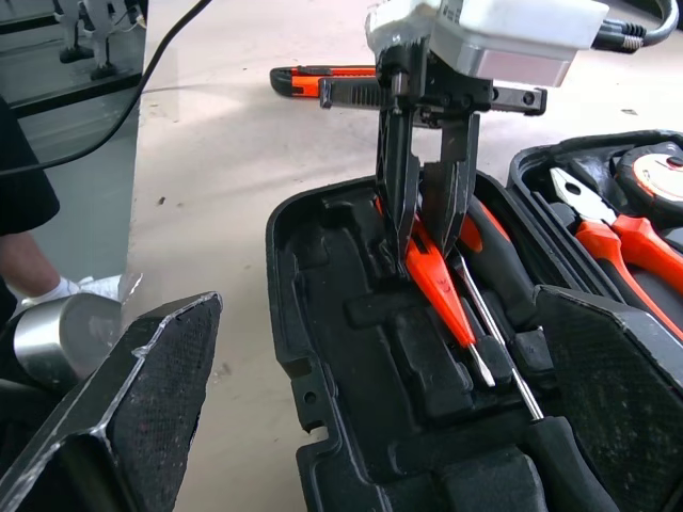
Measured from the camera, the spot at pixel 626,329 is 6.8 cm away.
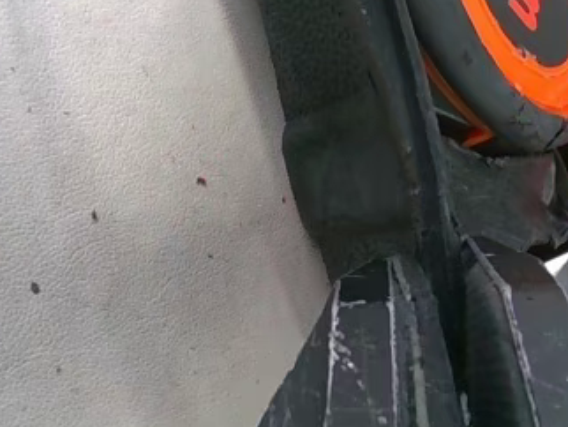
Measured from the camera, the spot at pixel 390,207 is 9.8 cm away.
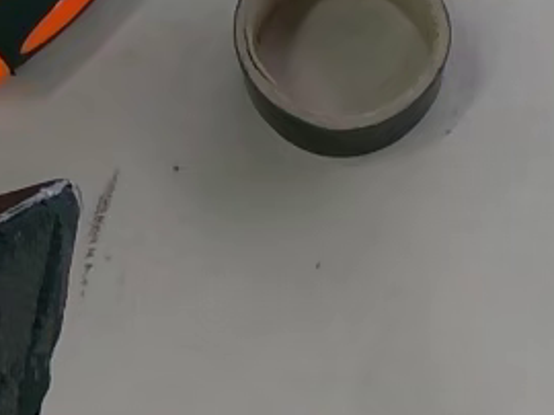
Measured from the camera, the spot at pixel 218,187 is 19.4 cm away.
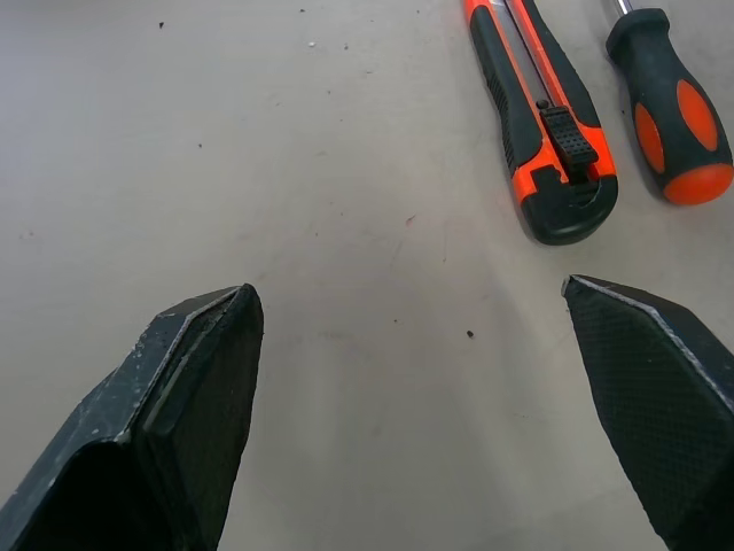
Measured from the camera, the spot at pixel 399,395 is 15.0 cm away.
